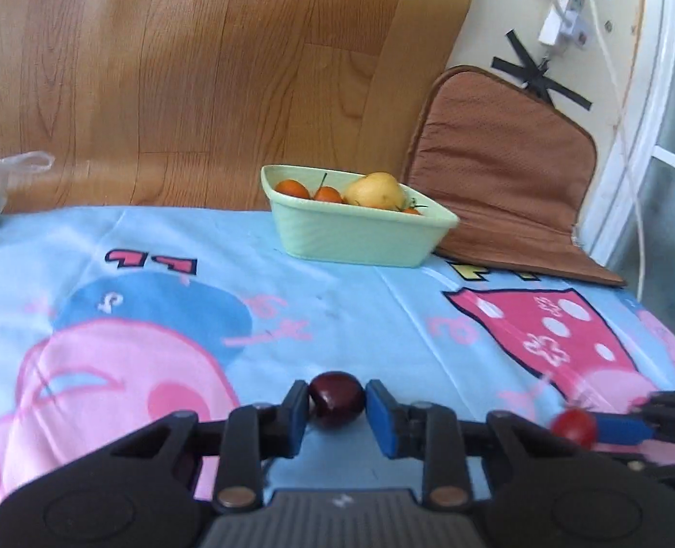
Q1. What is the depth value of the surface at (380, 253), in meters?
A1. 0.305

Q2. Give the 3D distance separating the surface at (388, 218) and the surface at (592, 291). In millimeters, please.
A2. 310

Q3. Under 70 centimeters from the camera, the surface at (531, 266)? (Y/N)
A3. Y.

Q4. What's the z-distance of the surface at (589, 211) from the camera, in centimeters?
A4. 57.4

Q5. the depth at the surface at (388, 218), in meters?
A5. 0.276

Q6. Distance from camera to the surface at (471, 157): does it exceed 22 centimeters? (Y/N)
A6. Y.

